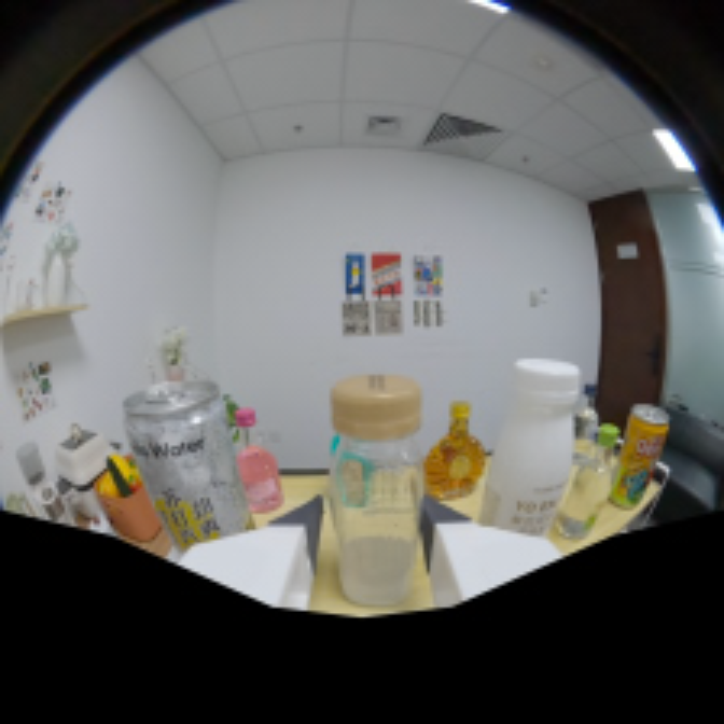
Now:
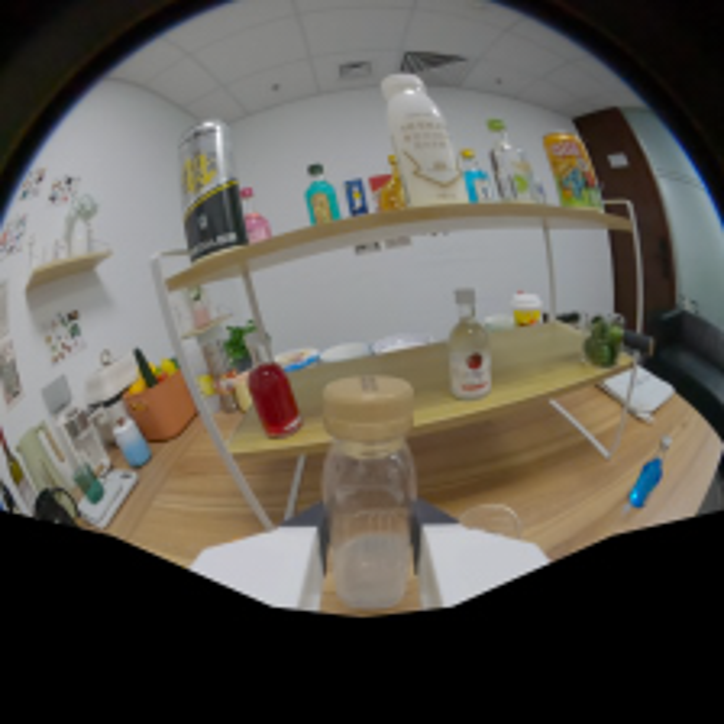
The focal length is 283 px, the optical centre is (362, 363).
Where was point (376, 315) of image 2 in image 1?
hidden
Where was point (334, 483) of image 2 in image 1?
moved
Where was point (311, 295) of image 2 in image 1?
[294, 369]
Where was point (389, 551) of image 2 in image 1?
moved
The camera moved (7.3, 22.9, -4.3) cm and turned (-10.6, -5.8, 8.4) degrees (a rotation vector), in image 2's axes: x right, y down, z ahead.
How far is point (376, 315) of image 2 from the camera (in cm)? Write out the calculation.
In image 1: hidden, so can't triangulate
Estimated depth: about 207.8 cm
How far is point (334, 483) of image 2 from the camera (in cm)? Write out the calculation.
In image 1: it moved, so can't triangulate
Estimated depth: about 10.4 cm
